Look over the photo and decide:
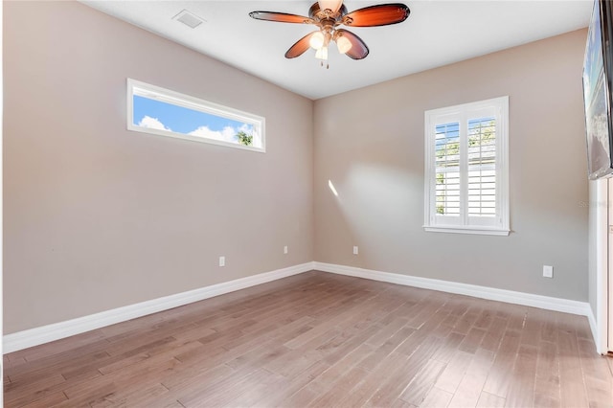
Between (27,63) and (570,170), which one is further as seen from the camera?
(570,170)

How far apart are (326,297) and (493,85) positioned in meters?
3.22

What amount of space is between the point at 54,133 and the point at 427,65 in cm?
416

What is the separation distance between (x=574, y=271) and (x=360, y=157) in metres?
2.92

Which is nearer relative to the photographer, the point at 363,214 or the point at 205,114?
the point at 205,114

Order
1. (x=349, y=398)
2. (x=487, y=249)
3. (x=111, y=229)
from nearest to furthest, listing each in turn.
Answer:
(x=349, y=398), (x=111, y=229), (x=487, y=249)

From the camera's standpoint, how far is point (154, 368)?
239 centimetres

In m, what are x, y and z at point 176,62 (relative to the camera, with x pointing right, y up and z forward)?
(-1.45, 1.58, 3.68)

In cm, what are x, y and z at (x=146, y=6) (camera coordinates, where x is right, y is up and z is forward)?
(-149, 183, 305)

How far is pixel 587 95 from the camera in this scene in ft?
7.55

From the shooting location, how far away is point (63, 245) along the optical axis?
2889 mm

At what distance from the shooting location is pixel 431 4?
299 centimetres

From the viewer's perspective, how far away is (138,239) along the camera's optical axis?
3363 millimetres

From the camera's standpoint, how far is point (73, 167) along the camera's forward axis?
295 cm

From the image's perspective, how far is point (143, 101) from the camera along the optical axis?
348 cm

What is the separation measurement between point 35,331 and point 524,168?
5.01 m

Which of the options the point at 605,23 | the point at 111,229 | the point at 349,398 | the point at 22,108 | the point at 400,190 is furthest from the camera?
the point at 400,190

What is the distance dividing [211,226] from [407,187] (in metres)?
2.68

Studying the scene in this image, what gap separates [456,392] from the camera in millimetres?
2117

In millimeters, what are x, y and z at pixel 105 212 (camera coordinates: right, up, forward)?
(-1915, -78, 3141)

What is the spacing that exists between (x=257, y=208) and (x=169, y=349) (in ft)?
7.57

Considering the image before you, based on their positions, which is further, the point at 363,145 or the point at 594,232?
the point at 363,145

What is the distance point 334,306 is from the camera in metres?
3.70
